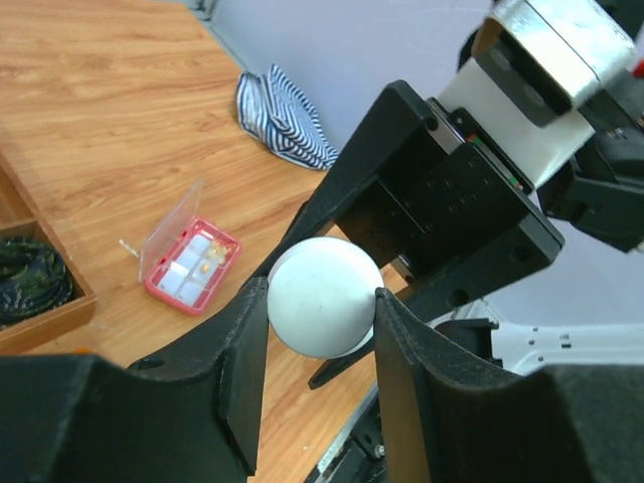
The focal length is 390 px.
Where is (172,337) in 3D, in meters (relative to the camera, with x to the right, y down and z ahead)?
(-0.153, 0.091, 0.385)

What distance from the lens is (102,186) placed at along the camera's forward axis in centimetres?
43.1

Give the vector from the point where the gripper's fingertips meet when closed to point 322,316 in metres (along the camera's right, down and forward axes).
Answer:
(-0.001, 0.006, -0.013)

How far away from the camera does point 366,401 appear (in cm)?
6.4

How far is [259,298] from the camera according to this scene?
4.87 inches

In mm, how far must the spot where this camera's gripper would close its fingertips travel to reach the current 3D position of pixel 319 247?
20

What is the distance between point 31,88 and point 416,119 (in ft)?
1.634

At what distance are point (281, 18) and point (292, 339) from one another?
789 mm

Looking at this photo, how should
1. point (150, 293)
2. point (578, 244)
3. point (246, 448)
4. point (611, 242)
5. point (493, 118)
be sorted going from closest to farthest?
1. point (246, 448)
2. point (493, 118)
3. point (611, 242)
4. point (150, 293)
5. point (578, 244)

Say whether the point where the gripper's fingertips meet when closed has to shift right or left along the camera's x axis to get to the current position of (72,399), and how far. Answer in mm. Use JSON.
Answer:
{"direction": "left", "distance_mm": 20}

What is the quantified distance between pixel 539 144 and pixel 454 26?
1.731 ft

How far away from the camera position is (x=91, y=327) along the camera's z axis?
349 millimetres

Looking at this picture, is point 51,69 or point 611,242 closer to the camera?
point 611,242

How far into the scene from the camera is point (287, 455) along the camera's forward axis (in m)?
0.083

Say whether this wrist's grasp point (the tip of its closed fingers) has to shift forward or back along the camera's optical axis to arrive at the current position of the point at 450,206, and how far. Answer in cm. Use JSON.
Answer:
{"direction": "forward", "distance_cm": 3.3}

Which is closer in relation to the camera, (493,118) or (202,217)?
(493,118)

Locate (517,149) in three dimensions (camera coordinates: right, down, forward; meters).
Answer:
(0.080, -0.040, 0.165)

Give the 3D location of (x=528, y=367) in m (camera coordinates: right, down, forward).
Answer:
(0.188, 0.115, 0.366)

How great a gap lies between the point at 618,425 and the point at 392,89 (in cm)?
14.8

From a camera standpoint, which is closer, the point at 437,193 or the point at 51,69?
the point at 437,193

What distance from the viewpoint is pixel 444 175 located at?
0.577 feet

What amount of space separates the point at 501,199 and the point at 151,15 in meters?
0.714

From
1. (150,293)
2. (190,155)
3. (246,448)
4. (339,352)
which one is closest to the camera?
(246,448)

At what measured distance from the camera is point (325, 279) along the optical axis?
0.448 ft

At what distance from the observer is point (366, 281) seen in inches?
5.39

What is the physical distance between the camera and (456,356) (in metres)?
0.078

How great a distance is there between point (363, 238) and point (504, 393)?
0.198 m
